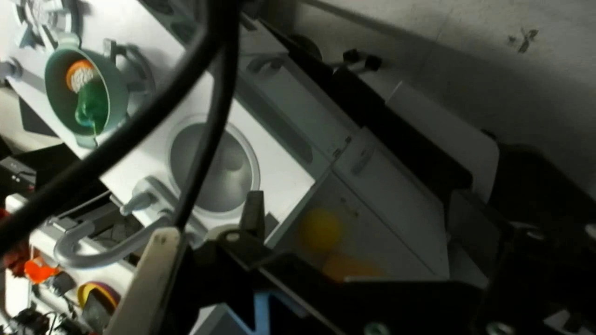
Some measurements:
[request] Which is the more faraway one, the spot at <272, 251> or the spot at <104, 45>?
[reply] The spot at <104, 45>.
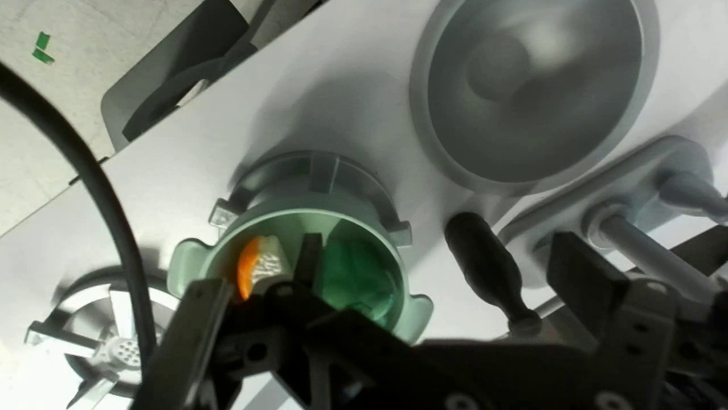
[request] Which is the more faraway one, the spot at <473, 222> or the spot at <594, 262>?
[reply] The spot at <473, 222>.
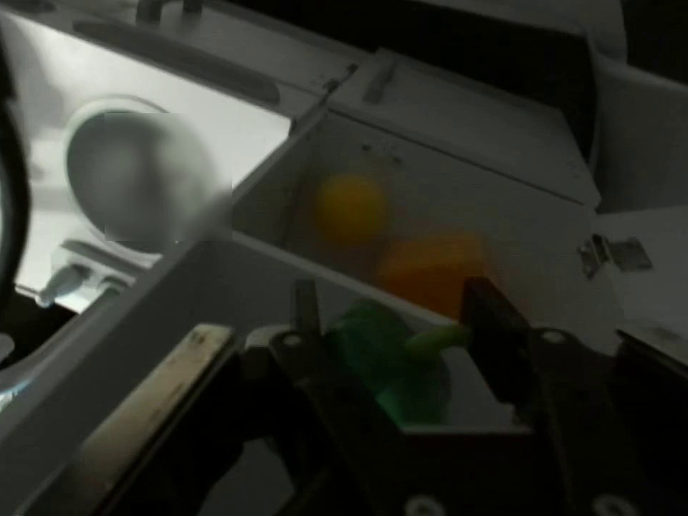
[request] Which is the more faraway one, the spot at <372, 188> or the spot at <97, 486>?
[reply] The spot at <372, 188>.
